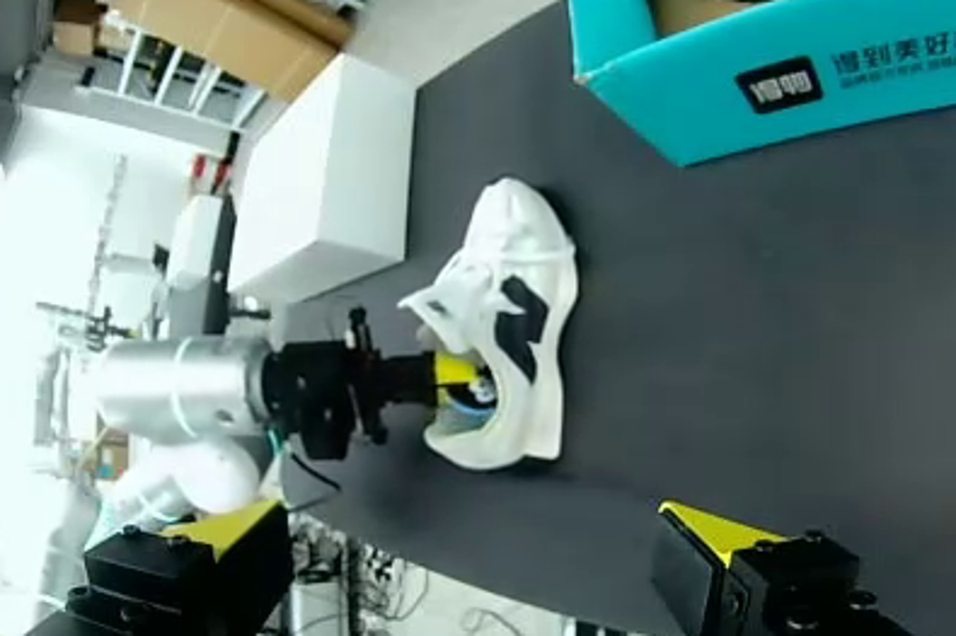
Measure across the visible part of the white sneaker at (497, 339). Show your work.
Actual span ~ 25.7 cm
Edge pixels: (476, 206), (518, 461)
Apparent span = sqrt((518 - 476)**2 + (461 - 206)**2) = 258 px
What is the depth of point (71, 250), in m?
3.481
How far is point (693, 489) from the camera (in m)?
0.371
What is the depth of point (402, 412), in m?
0.661
